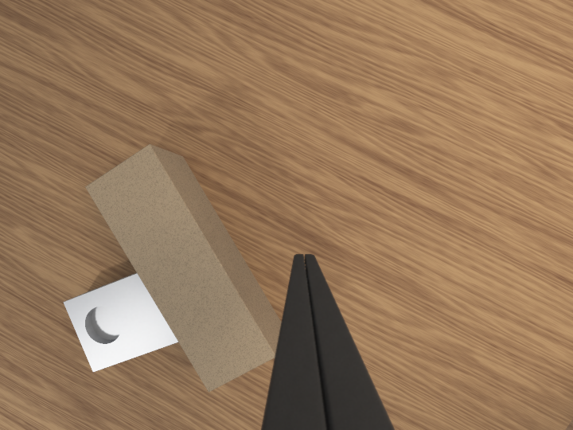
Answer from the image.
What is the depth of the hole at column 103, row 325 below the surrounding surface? 0.008 m
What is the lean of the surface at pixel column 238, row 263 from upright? 0 deg
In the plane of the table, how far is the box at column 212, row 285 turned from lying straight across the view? 59 deg
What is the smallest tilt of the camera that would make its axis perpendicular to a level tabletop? 5 deg
